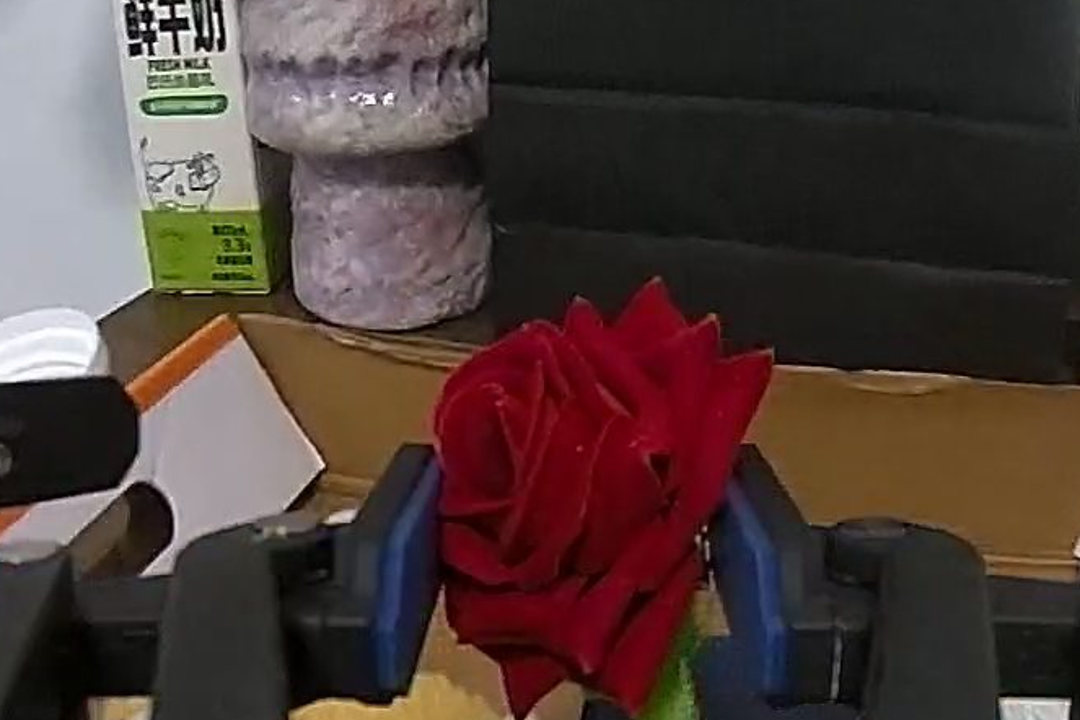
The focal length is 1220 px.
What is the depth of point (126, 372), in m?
0.568
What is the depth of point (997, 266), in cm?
47.8
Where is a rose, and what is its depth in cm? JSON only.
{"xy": [590, 440], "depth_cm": 12.7}
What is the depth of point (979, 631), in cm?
7.9
